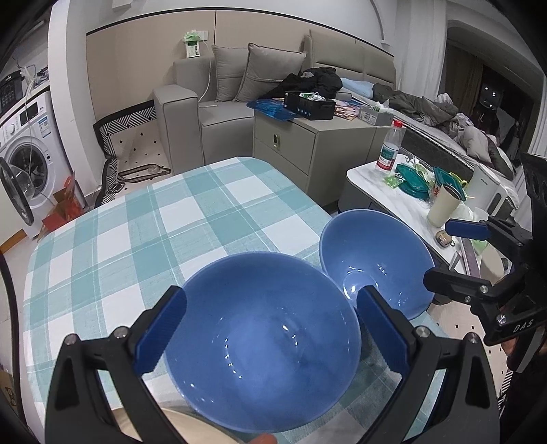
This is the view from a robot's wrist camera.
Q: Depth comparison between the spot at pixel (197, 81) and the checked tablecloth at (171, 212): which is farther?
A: The spot at pixel (197, 81), it's more distant.
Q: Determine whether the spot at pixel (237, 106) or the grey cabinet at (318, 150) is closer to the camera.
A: The grey cabinet at (318, 150) is closer to the camera.
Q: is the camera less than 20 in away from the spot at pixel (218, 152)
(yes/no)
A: No.
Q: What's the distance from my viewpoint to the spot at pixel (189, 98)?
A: It's 794 mm away.
